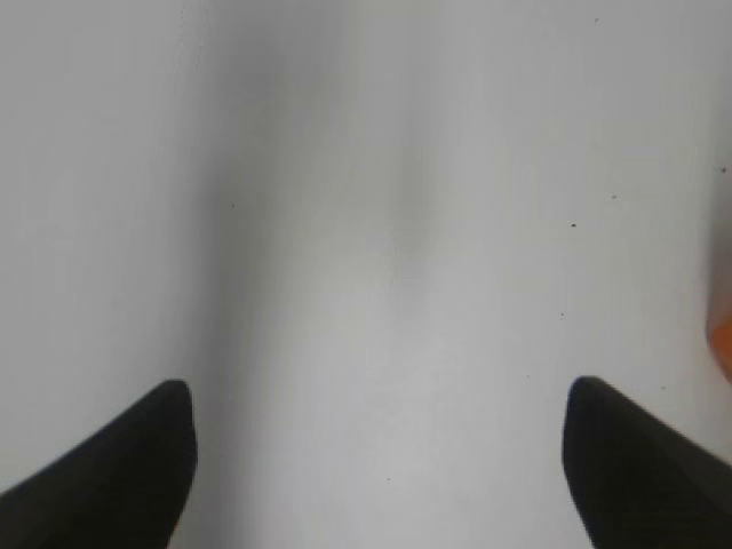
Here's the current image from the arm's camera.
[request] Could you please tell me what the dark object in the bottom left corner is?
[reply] A gripper finger
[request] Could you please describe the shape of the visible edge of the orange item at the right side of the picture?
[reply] Curved, rounded edge
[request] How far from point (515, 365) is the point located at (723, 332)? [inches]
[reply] Roughly 4.6 in.
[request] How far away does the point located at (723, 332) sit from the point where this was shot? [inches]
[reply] About 12.7 in from the camera.
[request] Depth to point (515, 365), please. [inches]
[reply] About 13.2 in from the camera.
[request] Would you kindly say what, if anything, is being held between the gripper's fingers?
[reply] The gripper is not holding anything between its fingers.
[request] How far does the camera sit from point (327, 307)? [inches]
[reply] It's 13.3 in away.
